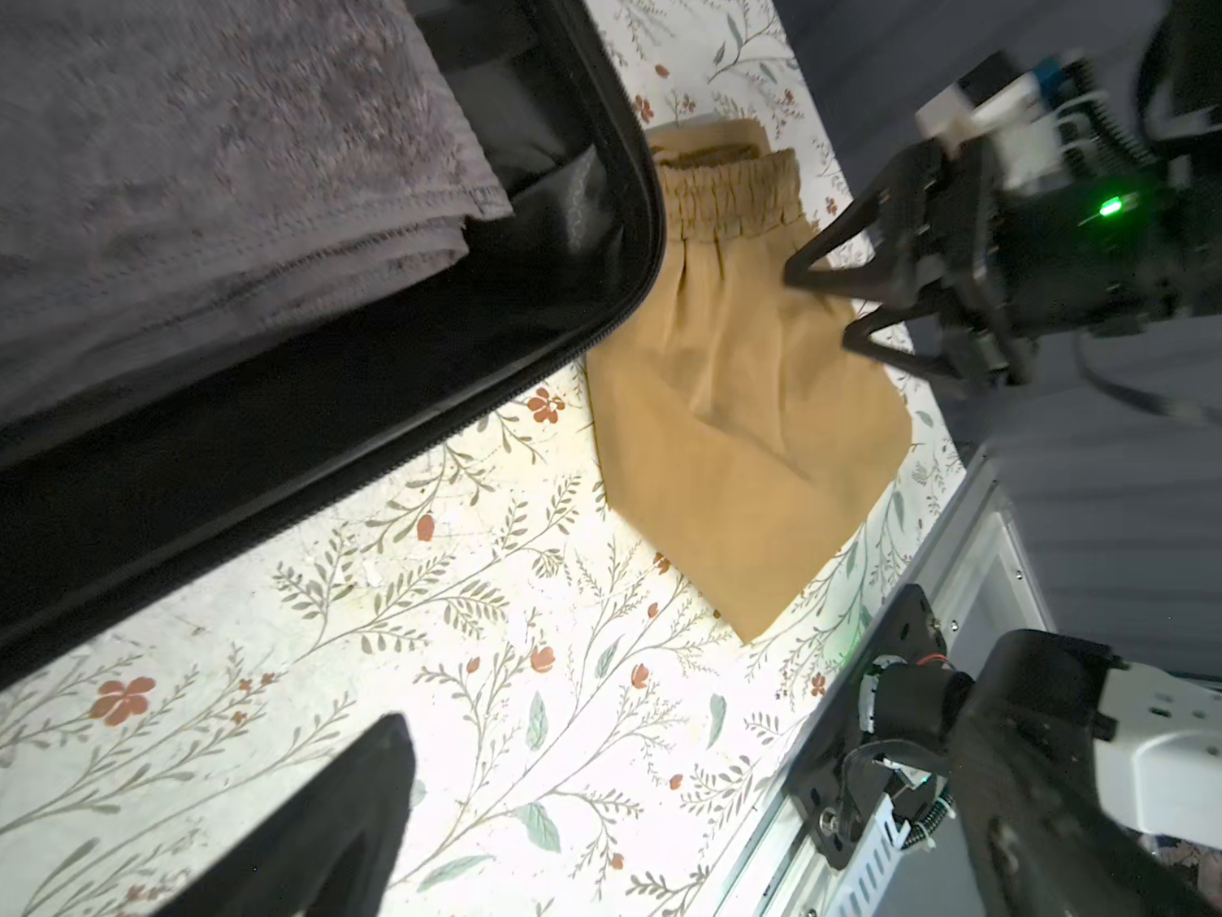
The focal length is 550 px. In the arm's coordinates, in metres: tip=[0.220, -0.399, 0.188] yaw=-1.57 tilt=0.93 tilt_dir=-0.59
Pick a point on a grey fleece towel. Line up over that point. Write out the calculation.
Grey fleece towel: pixel (196, 162)
Going straight down, the gripper lands at: (418, 653)
Gap right in the picture ≈ -0.091 m
Gap up in the picture ≈ 0.132 m
Picture right, in the arm's axes = (cos(yaw), sin(yaw)) = (cos(-1.57), sin(-1.57)) = (0.001, -1.000)
Picture up, in the arm's axes = (-sin(yaw), cos(yaw)) = (1.000, 0.001)
Move = gap right * picture right + gap up * picture up = -0.091 * (0.001, -1.000) + 0.132 * (1.000, 0.001) = (0.132, 0.091) m
Target = tip + move = (0.220, -0.399) + (0.132, 0.091) = (0.352, -0.308) m
Distance to move = sqrt(0.132^2 + 0.091^2) = 0.160 m
Already lined up (within 0.02 m)? 0.160 >= 0.02, so no
